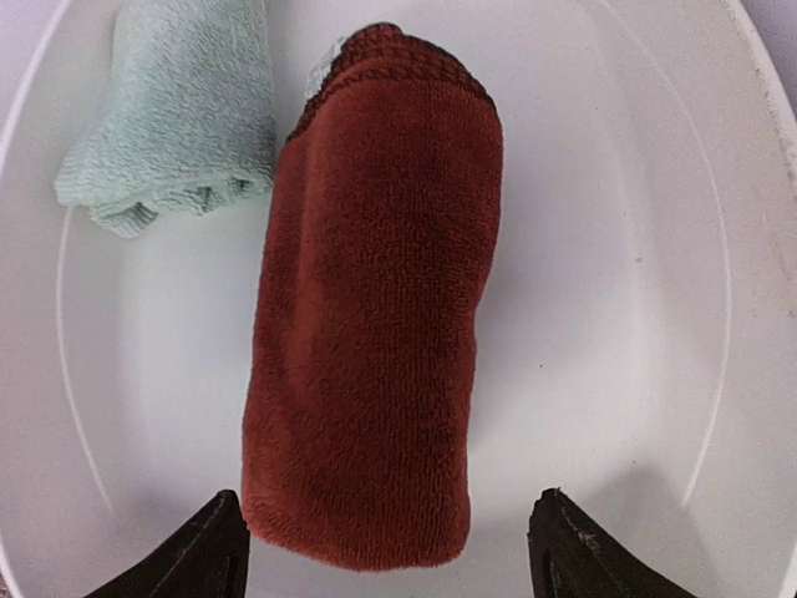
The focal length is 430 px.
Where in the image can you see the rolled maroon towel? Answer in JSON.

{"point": [374, 312]}

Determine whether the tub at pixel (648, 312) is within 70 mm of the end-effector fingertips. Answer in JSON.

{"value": false}

